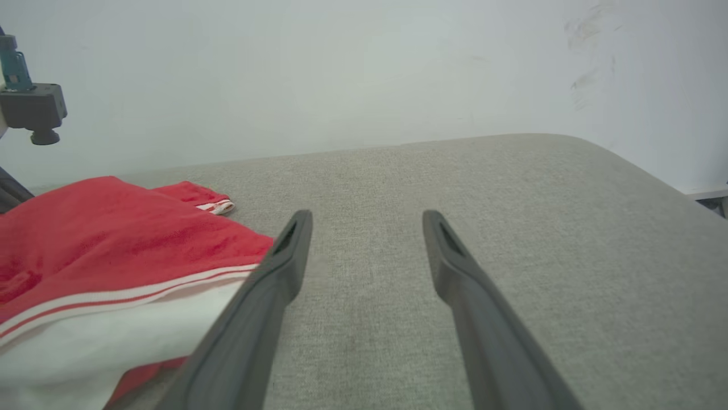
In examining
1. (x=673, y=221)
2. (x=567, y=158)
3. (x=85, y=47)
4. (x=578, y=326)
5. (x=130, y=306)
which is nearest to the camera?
(x=130, y=306)

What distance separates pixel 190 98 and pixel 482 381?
1.930 feet

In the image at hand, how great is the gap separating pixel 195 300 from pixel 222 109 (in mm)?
463

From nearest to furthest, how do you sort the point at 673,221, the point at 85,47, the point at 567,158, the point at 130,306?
the point at 130,306, the point at 673,221, the point at 567,158, the point at 85,47

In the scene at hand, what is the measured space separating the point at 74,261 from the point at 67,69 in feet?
1.76

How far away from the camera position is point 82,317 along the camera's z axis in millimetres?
119

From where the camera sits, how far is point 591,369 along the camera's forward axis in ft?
0.44

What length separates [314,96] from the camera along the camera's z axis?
496 mm

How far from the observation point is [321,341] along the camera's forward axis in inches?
6.05

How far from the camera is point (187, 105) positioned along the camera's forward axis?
0.49 metres

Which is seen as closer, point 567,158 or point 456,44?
point 567,158

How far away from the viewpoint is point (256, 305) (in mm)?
69

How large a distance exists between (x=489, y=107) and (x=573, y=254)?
40.2cm

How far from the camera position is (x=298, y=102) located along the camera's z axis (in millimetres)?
501

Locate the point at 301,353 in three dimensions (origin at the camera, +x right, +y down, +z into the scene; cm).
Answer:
(-3.3, 8.2, 14.9)

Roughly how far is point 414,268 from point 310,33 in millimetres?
423

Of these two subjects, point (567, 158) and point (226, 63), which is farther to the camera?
point (226, 63)

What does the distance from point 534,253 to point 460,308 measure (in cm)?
15.4

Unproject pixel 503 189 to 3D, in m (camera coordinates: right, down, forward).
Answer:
(0.133, -0.012, 0.261)

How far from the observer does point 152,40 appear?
1.432 feet

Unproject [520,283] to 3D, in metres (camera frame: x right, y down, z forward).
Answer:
(0.102, 0.052, 0.177)

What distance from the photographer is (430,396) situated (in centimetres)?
13.0
